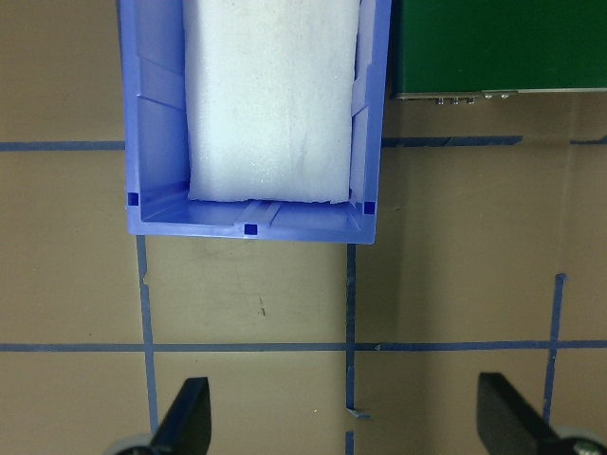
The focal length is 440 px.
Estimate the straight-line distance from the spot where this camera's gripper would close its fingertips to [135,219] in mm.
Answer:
256

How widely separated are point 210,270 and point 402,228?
0.23 meters

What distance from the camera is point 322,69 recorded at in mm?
432

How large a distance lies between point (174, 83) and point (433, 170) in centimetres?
28.4

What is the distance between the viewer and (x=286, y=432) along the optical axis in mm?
546

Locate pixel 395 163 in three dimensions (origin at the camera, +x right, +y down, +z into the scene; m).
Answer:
(0.096, -0.070, 0.484)

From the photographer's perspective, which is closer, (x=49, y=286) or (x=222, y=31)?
(x=222, y=31)

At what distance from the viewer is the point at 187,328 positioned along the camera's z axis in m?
0.52

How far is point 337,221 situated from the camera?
391 mm

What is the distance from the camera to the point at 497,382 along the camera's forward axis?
5.32 inches

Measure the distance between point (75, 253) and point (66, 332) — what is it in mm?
99

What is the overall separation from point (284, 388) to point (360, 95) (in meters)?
0.35

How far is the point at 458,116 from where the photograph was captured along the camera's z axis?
0.47 m

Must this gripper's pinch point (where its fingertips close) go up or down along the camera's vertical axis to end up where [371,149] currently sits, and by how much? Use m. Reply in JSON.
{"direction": "up", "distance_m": 0.121}

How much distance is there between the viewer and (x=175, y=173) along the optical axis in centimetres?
42.9

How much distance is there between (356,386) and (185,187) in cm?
31.0

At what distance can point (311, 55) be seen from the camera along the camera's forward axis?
430 mm

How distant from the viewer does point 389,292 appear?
512 millimetres

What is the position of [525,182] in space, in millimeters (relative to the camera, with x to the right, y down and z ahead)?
(242, -49, 487)

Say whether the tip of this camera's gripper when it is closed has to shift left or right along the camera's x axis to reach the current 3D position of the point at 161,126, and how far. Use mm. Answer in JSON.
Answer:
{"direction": "left", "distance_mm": 142}

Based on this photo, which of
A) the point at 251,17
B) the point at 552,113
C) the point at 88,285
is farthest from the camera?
the point at 88,285

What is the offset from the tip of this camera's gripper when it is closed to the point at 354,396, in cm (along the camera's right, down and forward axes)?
(4.5, 15.0, 37.6)

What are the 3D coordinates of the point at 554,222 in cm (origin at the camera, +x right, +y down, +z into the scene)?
(27.9, -0.5, 49.5)

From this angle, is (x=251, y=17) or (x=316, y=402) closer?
(x=251, y=17)

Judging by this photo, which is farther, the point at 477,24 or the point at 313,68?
the point at 313,68

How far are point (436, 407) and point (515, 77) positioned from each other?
386 mm

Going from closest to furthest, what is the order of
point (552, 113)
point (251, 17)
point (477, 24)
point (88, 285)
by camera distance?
point (477, 24) → point (251, 17) → point (552, 113) → point (88, 285)
